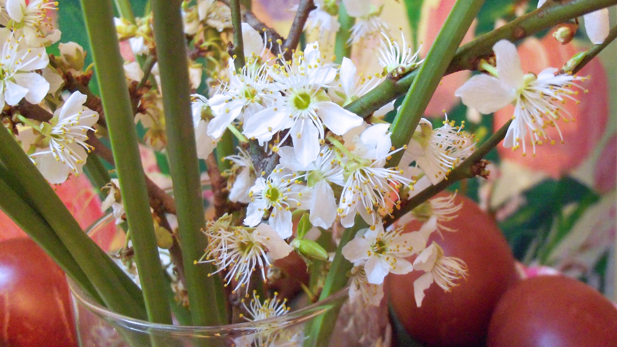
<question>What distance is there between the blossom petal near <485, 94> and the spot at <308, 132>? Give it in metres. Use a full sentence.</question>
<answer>The Euclidean distance from the blossom petal near <485, 94> to the spot at <308, 132> measures 0.037 m.</answer>
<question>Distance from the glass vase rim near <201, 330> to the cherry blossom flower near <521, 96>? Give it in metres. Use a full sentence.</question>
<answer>The estimated distance from the glass vase rim near <201, 330> to the cherry blossom flower near <521, 96> is 0.088 m.</answer>
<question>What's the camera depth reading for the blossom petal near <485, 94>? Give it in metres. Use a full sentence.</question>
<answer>The distance between the camera and the blossom petal near <485, 94> comes out to 0.153 m.</answer>
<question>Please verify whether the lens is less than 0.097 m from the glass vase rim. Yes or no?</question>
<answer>No.</answer>
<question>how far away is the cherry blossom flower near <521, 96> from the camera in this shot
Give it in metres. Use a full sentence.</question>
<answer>In this image, the depth of the cherry blossom flower near <521, 96> is roughly 0.156 m.</answer>
